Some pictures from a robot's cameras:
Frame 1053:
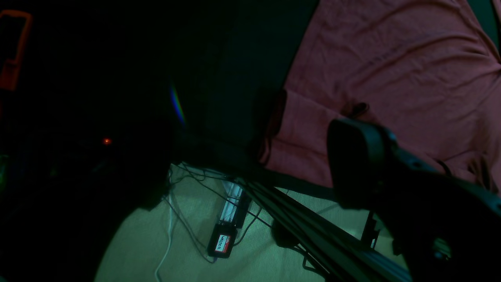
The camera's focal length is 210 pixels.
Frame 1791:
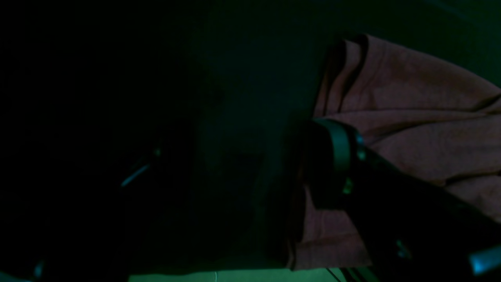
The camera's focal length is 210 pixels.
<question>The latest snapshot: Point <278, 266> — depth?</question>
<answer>18.3 centimeters</answer>
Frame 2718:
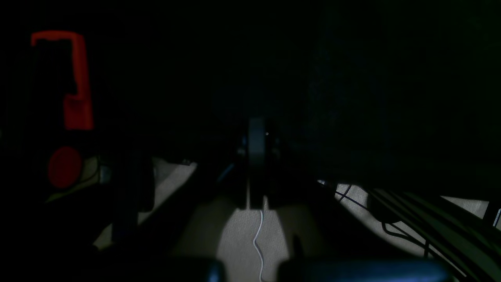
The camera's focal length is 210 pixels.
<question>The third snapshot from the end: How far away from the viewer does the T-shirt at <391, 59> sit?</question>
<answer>26.6 centimeters</answer>
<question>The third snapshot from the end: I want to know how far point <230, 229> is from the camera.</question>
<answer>91.8 centimeters</answer>
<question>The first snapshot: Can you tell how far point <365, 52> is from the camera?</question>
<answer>25.0 centimeters</answer>
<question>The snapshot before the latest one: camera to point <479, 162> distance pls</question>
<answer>20.0 centimeters</answer>
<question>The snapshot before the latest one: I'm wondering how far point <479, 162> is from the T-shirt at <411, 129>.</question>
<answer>9.4 centimeters</answer>
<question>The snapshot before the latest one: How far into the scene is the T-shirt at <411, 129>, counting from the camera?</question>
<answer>17.5 centimeters</answer>
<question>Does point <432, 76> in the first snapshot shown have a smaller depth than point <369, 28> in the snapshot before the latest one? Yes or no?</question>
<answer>No</answer>
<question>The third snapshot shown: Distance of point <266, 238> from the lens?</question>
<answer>99.8 centimeters</answer>
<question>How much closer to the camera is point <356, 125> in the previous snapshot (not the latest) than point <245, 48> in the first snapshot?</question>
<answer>3.6 centimeters</answer>
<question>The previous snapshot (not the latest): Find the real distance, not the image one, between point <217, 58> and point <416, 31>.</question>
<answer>15.8 centimeters</answer>
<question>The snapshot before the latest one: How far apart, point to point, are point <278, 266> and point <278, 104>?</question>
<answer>13.8 centimeters</answer>
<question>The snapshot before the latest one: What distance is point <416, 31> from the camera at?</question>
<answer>16.5 centimeters</answer>
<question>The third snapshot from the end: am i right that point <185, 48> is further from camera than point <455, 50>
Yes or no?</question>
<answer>No</answer>
